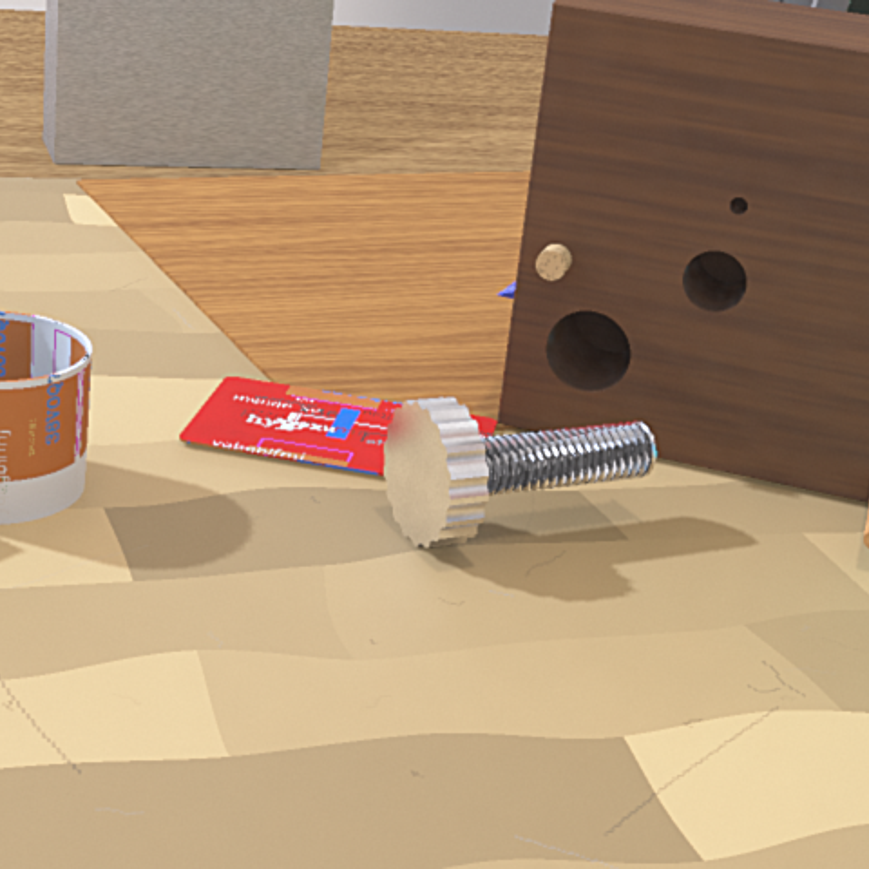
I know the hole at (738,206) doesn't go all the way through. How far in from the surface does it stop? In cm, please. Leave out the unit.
0.8

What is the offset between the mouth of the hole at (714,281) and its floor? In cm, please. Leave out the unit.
3.3

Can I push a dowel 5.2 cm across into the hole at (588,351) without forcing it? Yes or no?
no

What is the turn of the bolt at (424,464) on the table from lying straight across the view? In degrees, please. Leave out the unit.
27

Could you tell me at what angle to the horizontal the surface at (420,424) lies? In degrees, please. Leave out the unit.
90

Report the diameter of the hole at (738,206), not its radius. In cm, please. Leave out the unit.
0.5

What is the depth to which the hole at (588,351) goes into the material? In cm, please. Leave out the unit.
4.0

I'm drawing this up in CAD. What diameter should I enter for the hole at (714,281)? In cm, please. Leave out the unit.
1.8

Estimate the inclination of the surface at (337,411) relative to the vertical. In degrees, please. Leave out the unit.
90

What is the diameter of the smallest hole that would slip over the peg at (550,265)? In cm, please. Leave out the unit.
0.9

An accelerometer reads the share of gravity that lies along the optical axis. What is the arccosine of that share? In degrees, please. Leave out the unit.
67

